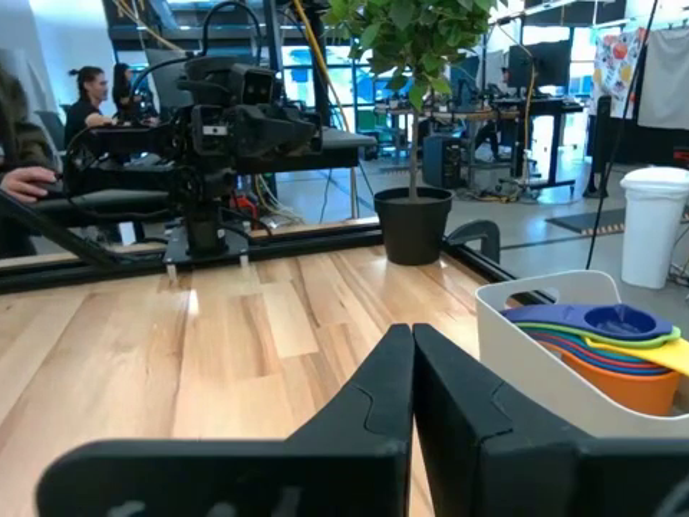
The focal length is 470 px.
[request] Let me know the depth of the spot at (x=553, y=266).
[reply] about 2695 mm
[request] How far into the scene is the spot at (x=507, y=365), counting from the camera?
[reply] about 341 mm
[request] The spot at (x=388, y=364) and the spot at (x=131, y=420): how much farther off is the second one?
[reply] about 304 mm
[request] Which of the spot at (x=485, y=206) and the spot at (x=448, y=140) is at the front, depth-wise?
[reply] the spot at (x=485, y=206)
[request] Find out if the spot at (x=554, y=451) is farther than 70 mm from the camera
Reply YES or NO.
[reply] NO
